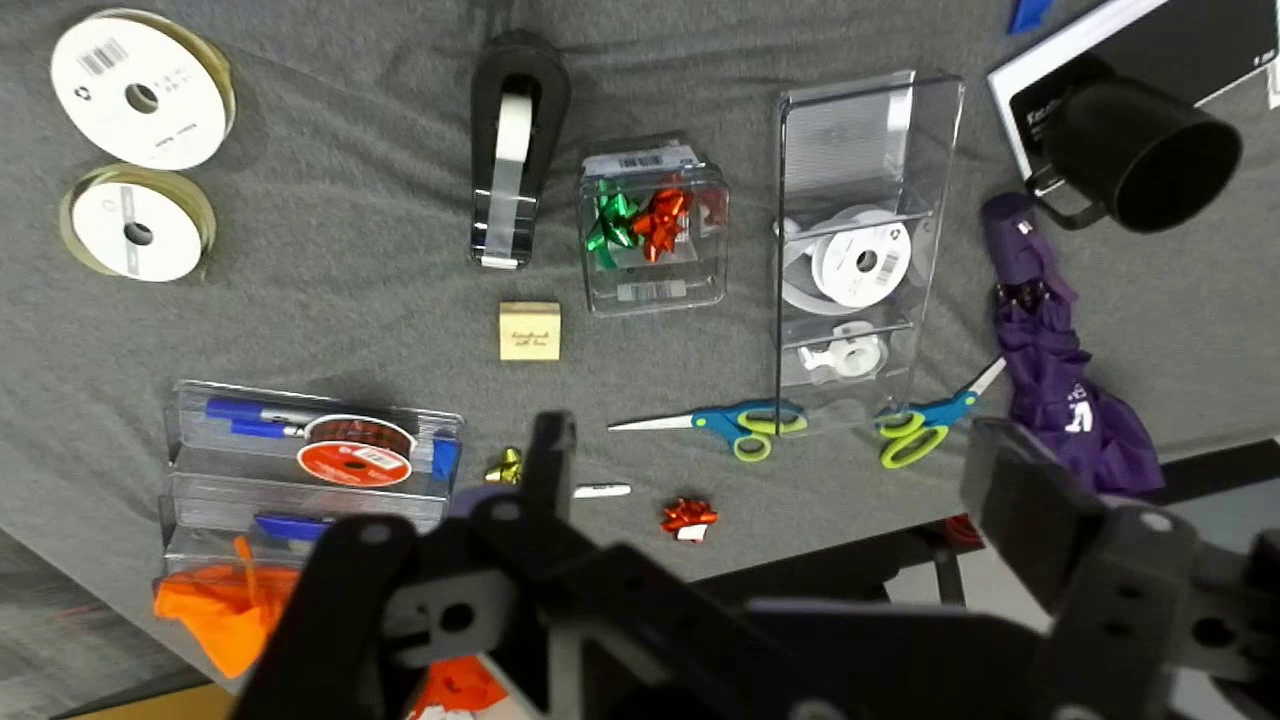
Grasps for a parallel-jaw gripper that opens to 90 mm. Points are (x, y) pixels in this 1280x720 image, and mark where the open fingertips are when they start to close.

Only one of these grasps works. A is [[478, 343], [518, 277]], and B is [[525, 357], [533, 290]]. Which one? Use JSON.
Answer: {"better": "B", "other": "slips"}

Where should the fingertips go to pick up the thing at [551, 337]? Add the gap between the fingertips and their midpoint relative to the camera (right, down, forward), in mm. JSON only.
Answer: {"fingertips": [[490, 326], [569, 325]], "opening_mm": 70, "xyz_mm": [-98, -34, 651]}

